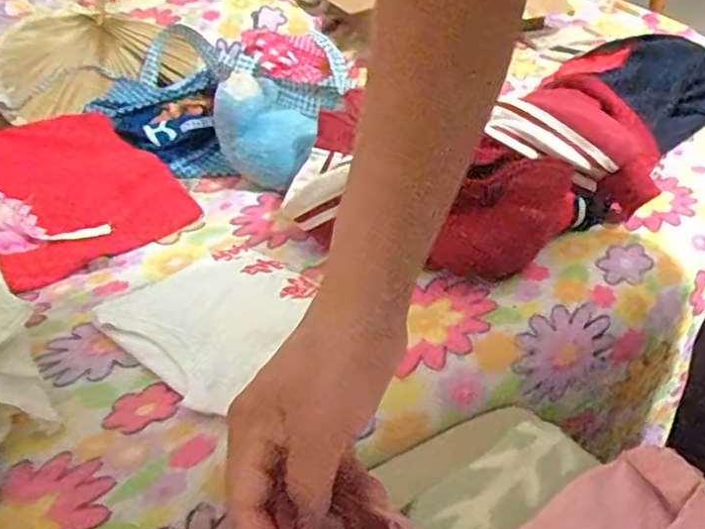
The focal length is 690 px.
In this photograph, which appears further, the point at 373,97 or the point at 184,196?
the point at 184,196

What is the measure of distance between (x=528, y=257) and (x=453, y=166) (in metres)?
0.405

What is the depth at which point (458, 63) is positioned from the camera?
1.166 feet

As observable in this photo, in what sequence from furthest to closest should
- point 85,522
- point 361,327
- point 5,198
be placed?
point 5,198 > point 85,522 > point 361,327

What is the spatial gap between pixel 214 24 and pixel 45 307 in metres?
0.616

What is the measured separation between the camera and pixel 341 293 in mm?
319

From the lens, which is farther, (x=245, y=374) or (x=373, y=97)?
(x=245, y=374)

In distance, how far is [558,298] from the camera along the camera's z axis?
27.53 inches

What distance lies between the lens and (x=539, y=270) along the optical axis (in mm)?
724

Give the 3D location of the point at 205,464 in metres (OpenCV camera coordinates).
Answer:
(-0.114, 0.156, 0.547)

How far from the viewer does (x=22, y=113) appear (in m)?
1.011

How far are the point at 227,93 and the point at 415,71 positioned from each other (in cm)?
58.0

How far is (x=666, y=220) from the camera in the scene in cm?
79.1

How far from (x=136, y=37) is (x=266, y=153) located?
14.84 inches

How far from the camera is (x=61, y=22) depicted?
3.627 feet

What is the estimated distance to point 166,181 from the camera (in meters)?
0.923

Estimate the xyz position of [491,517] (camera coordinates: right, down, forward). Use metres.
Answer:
(0.102, 0.185, 0.495)

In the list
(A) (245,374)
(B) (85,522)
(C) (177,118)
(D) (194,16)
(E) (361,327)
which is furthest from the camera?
(D) (194,16)

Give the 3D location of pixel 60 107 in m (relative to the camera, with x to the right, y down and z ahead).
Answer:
(-0.424, -0.230, 1.037)

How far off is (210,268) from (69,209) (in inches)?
9.07

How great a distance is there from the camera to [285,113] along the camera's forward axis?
3.078 feet

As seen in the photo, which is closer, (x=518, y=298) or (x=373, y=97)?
(x=373, y=97)

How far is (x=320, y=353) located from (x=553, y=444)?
318 mm
